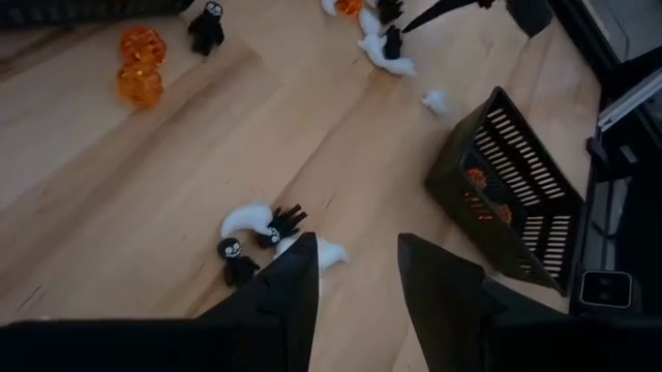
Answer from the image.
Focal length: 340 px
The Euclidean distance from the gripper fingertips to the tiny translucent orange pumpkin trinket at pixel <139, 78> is 16 cm.
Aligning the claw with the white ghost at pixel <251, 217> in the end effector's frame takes 6 cm to the left and 3 cm down.
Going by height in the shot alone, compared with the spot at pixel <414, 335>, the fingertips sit higher.
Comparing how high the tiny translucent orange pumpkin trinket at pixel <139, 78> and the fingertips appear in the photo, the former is higher.
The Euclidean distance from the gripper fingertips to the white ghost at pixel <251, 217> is 11 cm.
